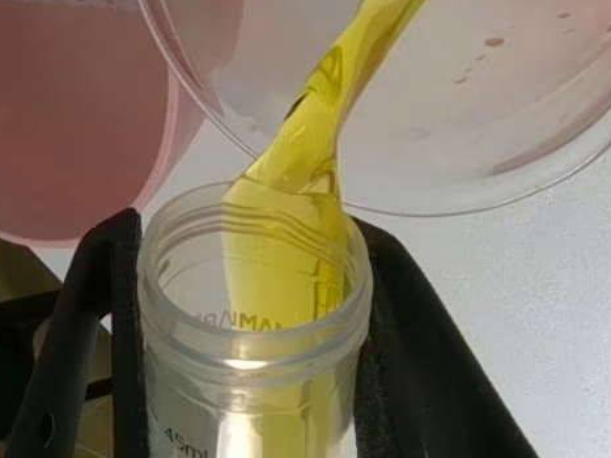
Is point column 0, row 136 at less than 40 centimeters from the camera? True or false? True
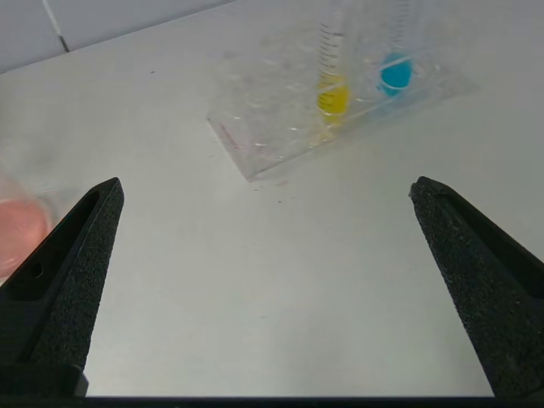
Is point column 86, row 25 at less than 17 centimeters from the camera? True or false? False
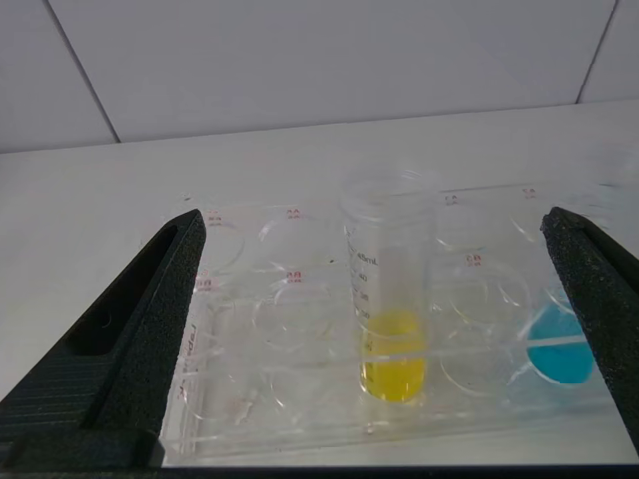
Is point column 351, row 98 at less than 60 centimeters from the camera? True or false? True
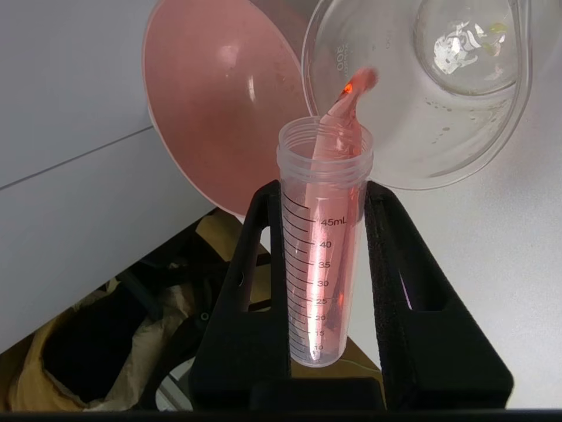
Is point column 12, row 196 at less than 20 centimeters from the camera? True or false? False
